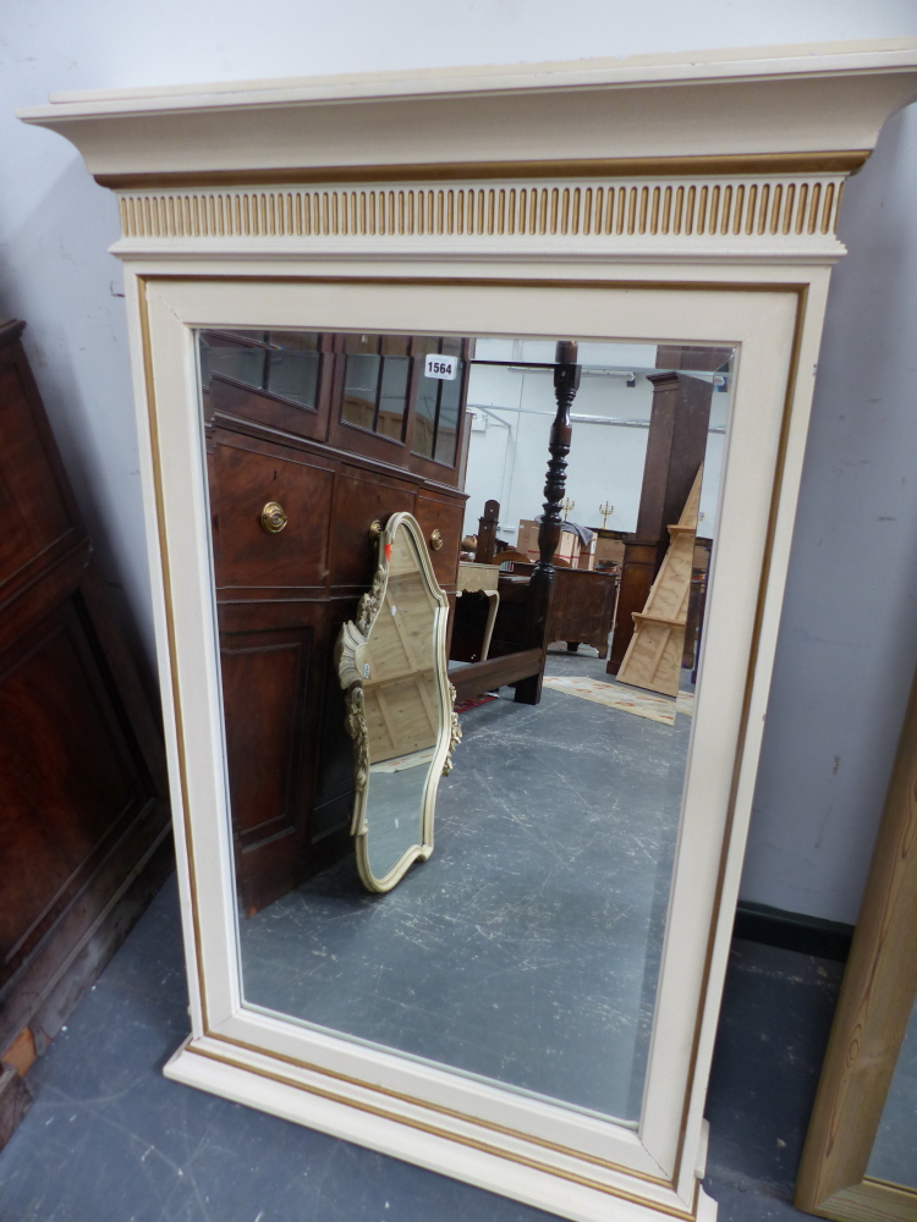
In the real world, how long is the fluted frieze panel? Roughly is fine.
About 75cm

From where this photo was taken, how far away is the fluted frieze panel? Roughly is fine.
About 86cm

